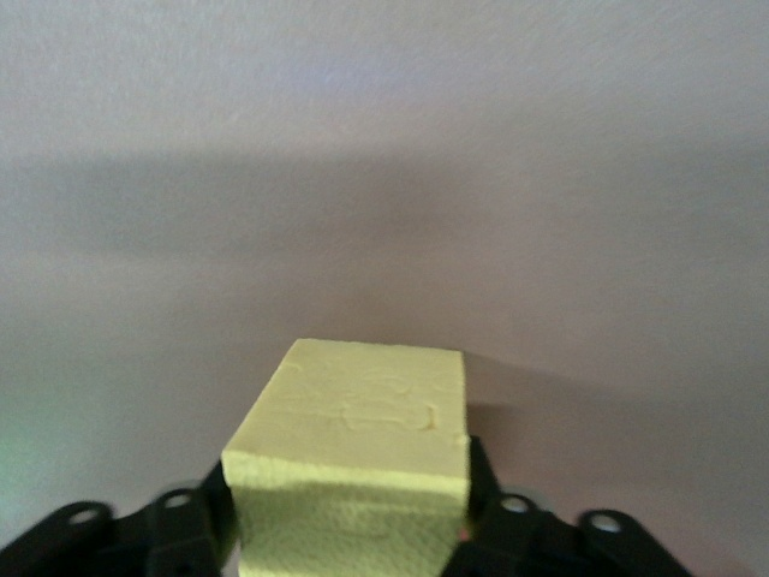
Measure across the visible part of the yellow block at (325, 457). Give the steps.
True size: about 5.8 cm
Opposite edges: (222, 457), (468, 457)
Apparent size = 468 - 222 = 246 px
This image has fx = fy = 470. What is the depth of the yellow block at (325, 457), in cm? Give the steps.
Depth = focal length * true size / apparent size = 470 * 5.8 / 246 = 11.1 cm
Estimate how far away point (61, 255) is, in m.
0.164
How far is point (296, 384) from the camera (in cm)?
13.6
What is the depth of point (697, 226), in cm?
13.0
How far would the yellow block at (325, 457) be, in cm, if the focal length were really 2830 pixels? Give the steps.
Depth = focal length * true size / apparent size = 2830 * 5.8 / 246 = 66.7 cm
